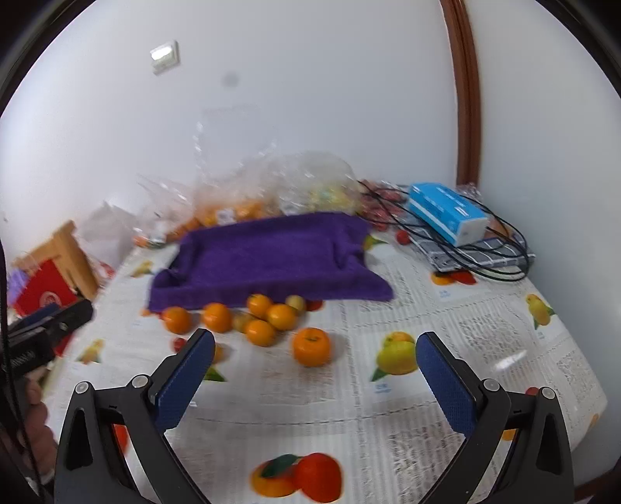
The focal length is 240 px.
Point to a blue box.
(446, 213)

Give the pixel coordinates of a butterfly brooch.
No butterfly brooch in view, so I can't say.

